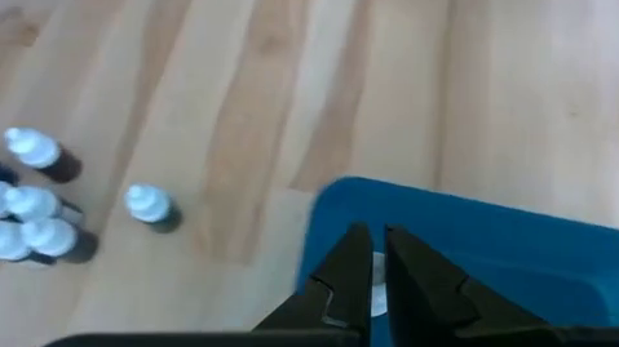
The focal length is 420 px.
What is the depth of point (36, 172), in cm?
24.5
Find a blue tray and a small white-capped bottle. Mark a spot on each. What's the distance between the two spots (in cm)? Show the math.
Blue tray: pixel (588, 274), depth ≈ 23.8 cm
Small white-capped bottle: pixel (38, 150), depth ≈ 21.3 cm
Gap in the image plane ≈ 30.4 cm
Depth gap = 23.8 - 21.3 = 2.5 cm
Distance = √(gap in the image plane² + depth gap²) = √(30.4² + 2.5²) = 30.5 cm
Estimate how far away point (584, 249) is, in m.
0.216
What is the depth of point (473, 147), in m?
0.271
